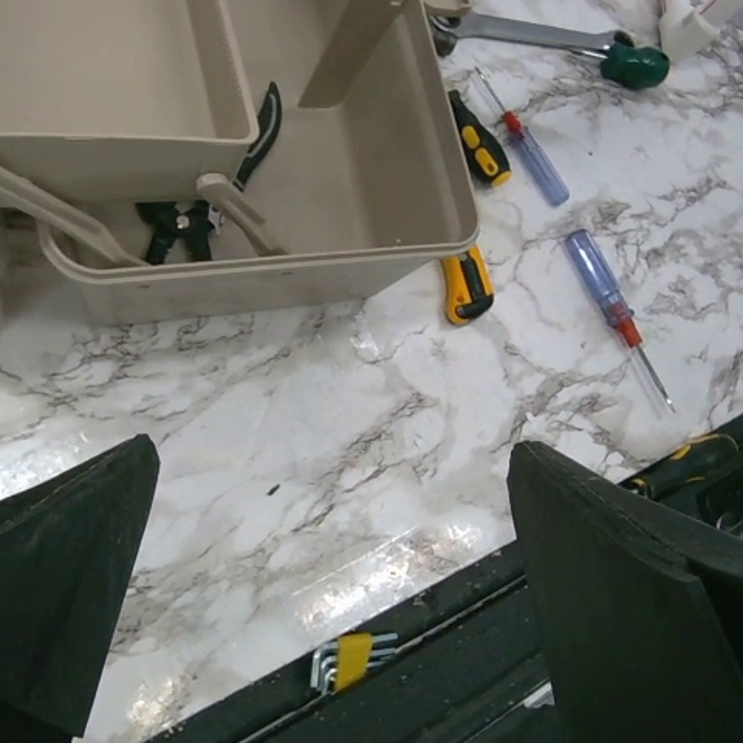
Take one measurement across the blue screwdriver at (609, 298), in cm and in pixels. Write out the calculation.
Real size ≈ 16.8 cm
Edge pixels: (572, 233), (673, 410)
Size in pixels = sqrt((673 - 572)^2 + (410 - 233)^2) = 204 px
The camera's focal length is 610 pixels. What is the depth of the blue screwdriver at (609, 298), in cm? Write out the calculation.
Distance from the camera = focal length * real size / size in pixels = 610 * 16.8 / 204 = 50.2 cm
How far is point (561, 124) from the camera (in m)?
0.530
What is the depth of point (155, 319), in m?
0.350
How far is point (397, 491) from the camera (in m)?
0.391
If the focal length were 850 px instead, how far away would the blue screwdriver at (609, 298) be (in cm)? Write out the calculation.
Distance from the camera = focal length * real size / size in pixels = 850 * 16.8 / 204 = 70.0 cm
